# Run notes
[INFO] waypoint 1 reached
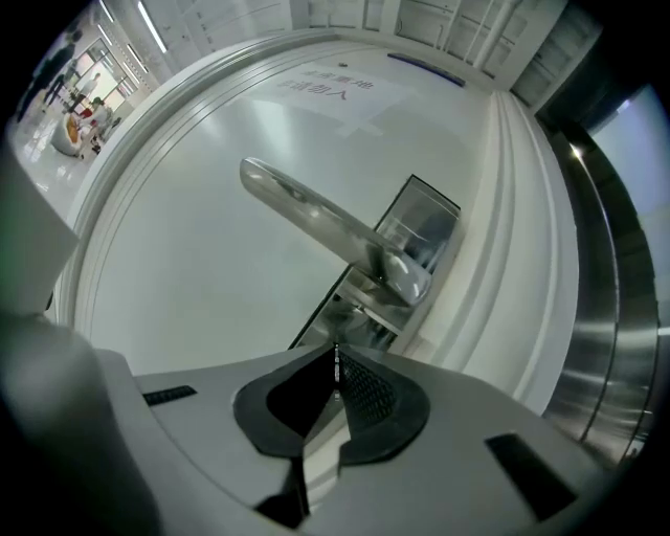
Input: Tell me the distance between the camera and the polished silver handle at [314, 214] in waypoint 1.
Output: The polished silver handle at [314, 214] in waypoint 1 sits about 76 millimetres away.
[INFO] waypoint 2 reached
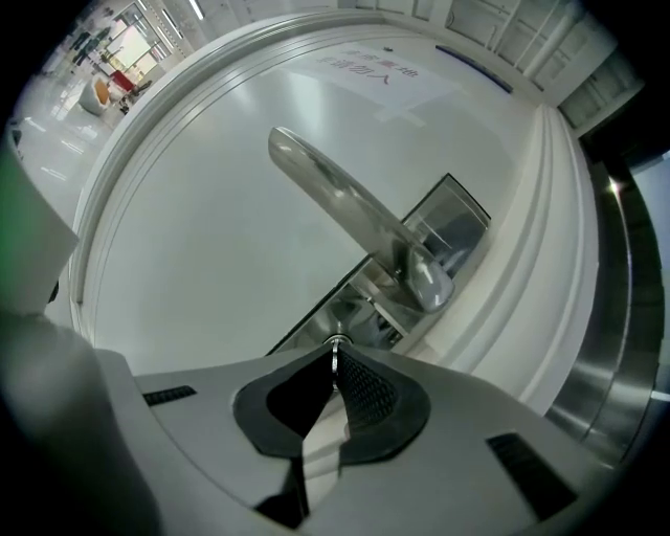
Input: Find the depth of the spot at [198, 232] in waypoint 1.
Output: Around 147 millimetres.
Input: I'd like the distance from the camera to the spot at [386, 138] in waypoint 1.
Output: It's 170 millimetres away.
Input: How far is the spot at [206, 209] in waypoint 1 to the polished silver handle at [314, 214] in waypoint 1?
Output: About 170 millimetres.
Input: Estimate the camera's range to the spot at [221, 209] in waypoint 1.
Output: Maybe 151 millimetres.
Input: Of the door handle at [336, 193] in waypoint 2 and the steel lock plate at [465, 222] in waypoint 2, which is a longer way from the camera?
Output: The steel lock plate is more distant.
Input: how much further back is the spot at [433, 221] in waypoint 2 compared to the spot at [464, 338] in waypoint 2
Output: 36 millimetres.
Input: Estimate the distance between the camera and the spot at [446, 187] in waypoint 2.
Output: Estimated at 130 millimetres.
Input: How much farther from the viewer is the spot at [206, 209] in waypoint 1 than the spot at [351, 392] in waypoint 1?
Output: Depth difference is 66 millimetres.
